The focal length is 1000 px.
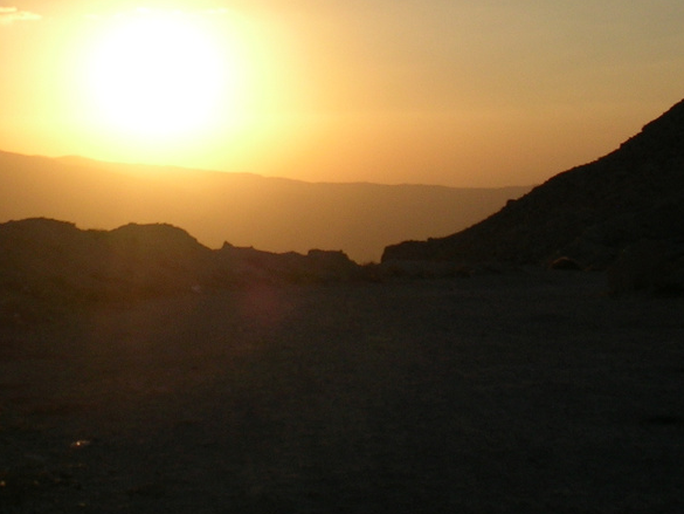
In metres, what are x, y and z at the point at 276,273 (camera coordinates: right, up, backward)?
(-1.48, -0.37, -22.58)

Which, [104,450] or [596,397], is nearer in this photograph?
[104,450]

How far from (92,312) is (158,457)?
31.5ft

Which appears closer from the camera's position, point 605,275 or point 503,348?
point 503,348

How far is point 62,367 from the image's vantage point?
1273 cm

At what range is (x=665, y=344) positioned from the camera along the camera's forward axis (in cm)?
1373

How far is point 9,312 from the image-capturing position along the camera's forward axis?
16.2 meters

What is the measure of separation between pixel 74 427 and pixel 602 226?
990 inches

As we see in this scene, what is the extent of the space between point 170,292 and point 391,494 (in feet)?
43.4

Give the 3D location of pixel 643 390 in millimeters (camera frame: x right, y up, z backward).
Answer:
(3036, -1328, -10689)

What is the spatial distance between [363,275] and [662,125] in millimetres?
21685

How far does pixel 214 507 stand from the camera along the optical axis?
705 cm

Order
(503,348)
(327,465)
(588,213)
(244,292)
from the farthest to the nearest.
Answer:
1. (588,213)
2. (244,292)
3. (503,348)
4. (327,465)

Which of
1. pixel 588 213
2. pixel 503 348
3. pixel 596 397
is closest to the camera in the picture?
pixel 596 397

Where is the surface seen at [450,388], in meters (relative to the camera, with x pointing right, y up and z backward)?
(1.14, -1.38, -11.03)

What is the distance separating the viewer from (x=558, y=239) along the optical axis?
113ft

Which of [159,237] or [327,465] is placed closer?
[327,465]

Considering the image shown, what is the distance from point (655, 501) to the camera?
274 inches

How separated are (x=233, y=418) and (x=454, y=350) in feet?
15.2

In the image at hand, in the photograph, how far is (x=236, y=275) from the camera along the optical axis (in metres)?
21.5

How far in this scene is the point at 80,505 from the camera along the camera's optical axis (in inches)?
278

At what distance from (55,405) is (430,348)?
17.8ft

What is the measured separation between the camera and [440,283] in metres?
23.8
